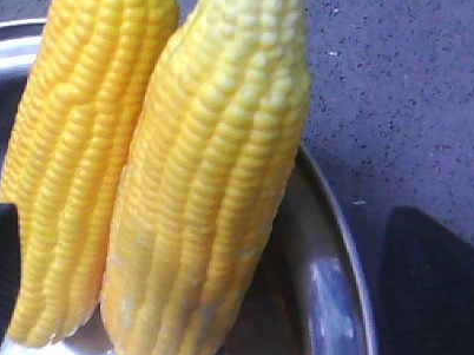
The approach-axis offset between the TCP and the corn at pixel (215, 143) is 2.4 cm.
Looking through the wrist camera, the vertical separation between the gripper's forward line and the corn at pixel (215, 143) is 1.3 cm up.
